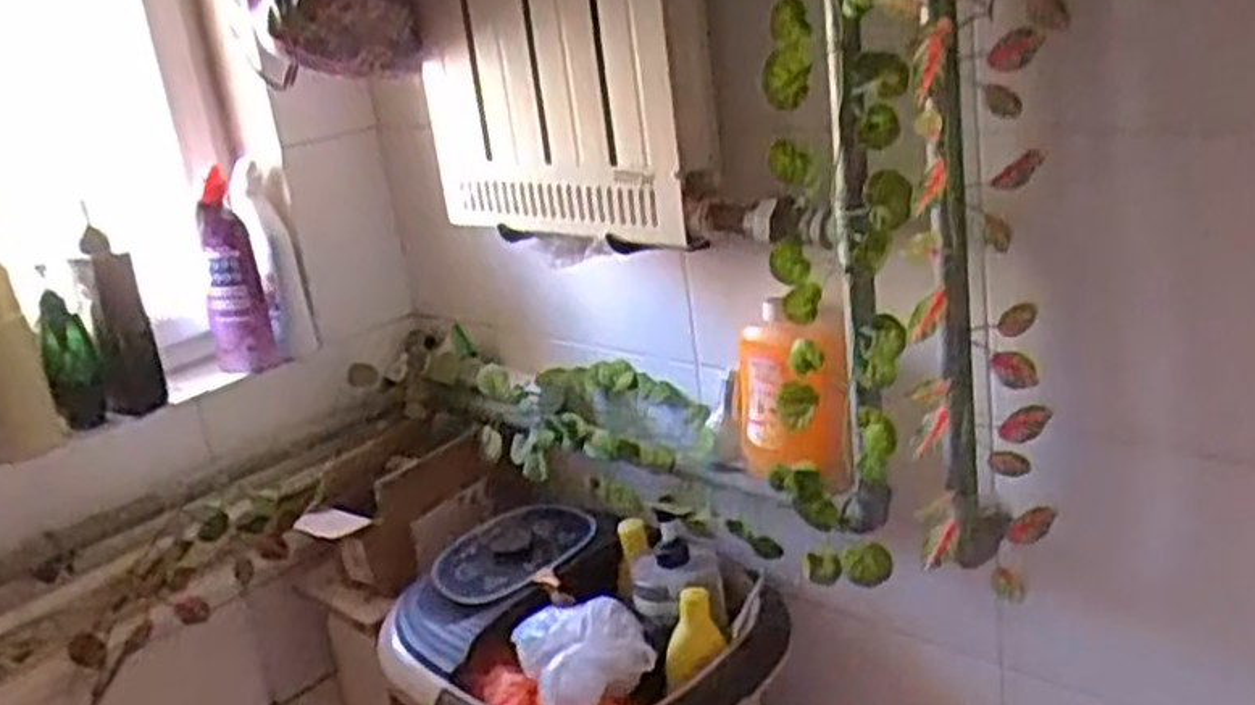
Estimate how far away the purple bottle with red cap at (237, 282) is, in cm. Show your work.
Edge pixels: (209, 167), (254, 372)
Real span ≈ 24.8 cm
Span in pixels = √((254 - 209)² + (372 - 167)²) = 210 px
Focal length ≈ 1080 px
Distance from the camera = focal length × real span / span in pixels = 1080 × 24.8 / 210 = 127.5 cm
